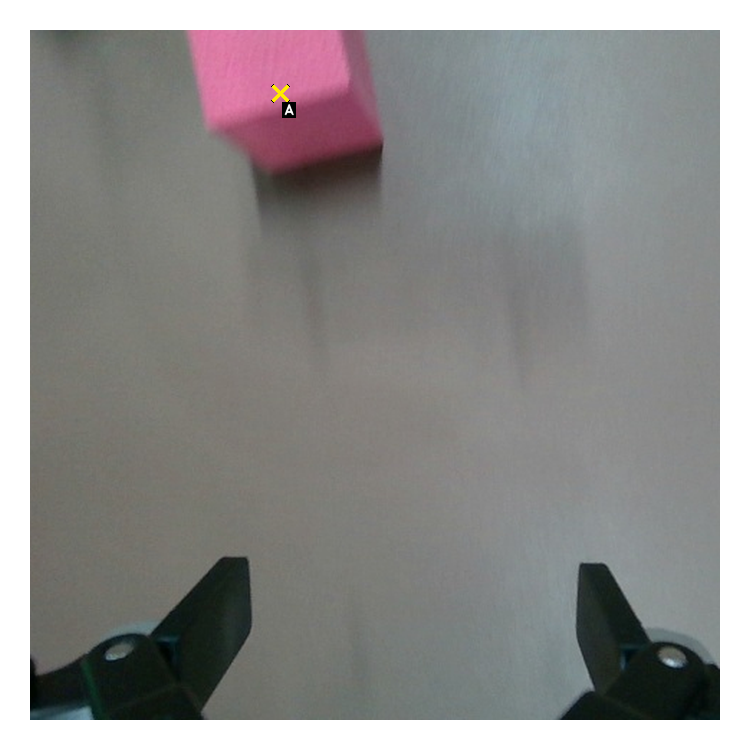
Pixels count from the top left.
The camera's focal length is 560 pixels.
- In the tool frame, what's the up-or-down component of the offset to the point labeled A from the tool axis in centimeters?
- 16.8 cm up
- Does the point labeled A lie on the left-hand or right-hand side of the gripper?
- left
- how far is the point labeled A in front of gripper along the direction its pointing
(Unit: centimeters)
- 6.3 cm
